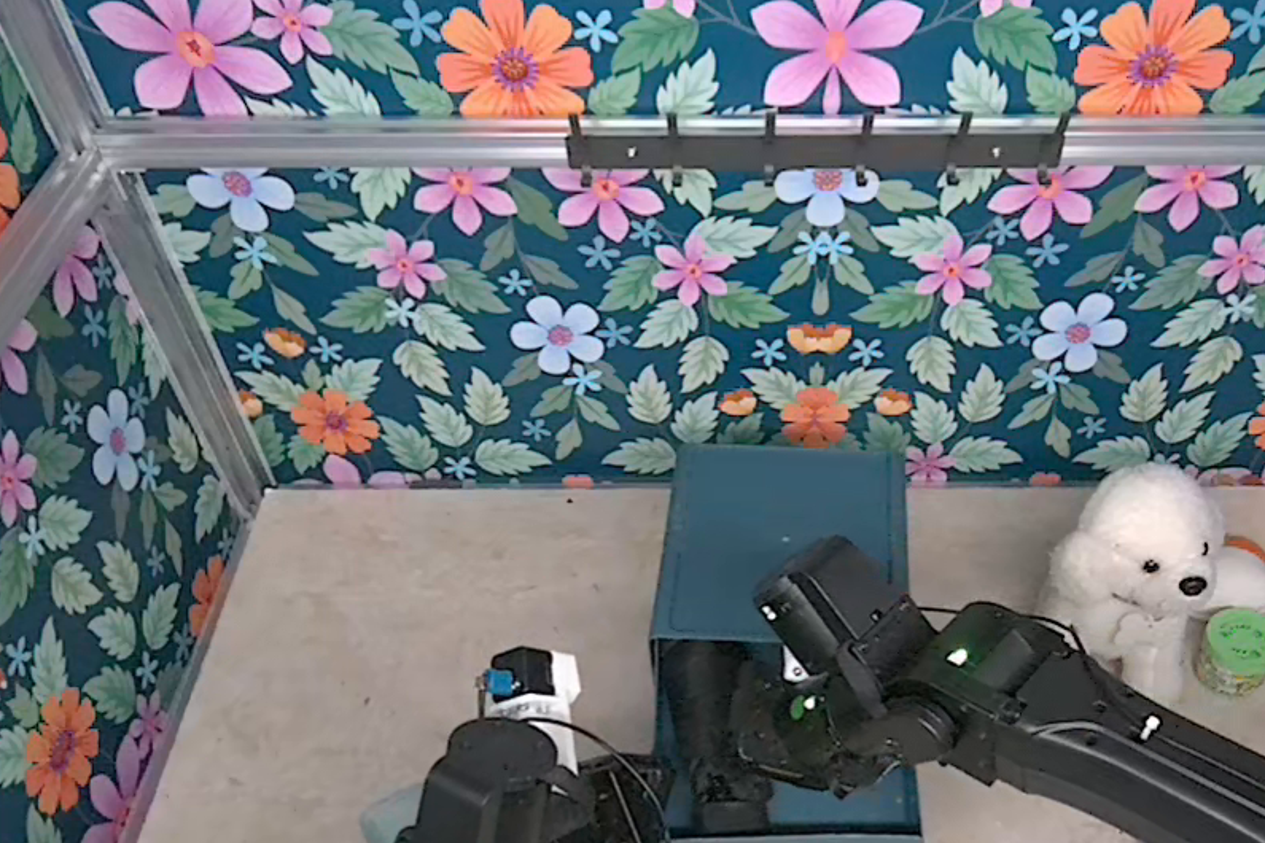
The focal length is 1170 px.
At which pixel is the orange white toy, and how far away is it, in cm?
(1245, 579), 109.3 cm
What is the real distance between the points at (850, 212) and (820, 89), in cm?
11.7
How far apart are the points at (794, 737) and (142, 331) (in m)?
0.757
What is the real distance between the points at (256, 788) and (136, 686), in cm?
16.6
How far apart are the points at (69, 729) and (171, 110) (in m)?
0.512
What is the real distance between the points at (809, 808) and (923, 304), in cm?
51.7
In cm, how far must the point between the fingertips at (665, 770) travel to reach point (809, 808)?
11.2
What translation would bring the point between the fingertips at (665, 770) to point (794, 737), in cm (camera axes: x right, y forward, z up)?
8.4, -8.7, 3.3
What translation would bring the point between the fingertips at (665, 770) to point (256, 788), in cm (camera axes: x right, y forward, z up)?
-37.2, 22.1, -4.8
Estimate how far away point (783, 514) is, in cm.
89.9
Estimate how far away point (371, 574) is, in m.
1.164
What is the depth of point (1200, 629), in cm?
105.6
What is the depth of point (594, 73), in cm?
91.7
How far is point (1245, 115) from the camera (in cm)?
94.9
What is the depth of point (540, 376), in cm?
115.0
